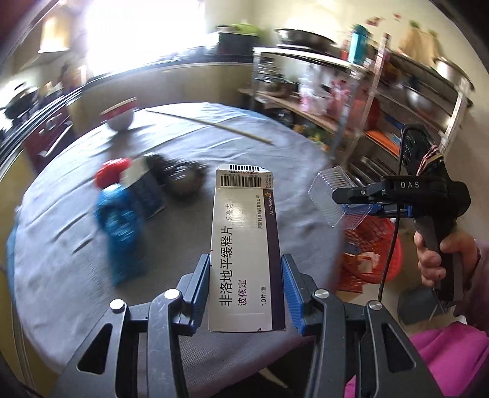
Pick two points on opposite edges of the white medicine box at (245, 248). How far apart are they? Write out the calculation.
Real size ≈ 4.4 cm
Endpoints: (210, 248), (279, 248)
Apparent size = 279 - 210 = 69 px
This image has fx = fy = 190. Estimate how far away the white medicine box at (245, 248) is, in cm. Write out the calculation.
Depth = focal length * real size / apparent size = 190 * 4.4 / 69 = 12.1 cm
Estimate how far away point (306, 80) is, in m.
0.68
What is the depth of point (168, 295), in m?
0.07
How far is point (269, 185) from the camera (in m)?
0.15
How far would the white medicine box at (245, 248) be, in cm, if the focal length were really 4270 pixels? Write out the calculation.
Depth = focal length * real size / apparent size = 4270 * 4.4 / 69 = 272.3 cm
